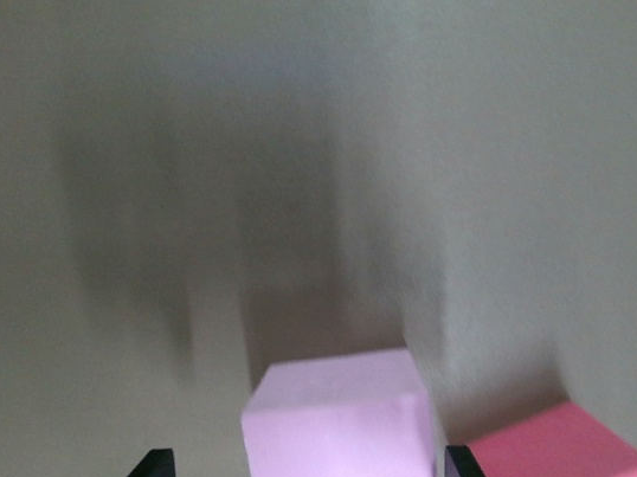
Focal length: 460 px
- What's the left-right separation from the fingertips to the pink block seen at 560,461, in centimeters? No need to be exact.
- Should be 9 centimeters right.
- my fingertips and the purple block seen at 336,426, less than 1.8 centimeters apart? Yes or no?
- no
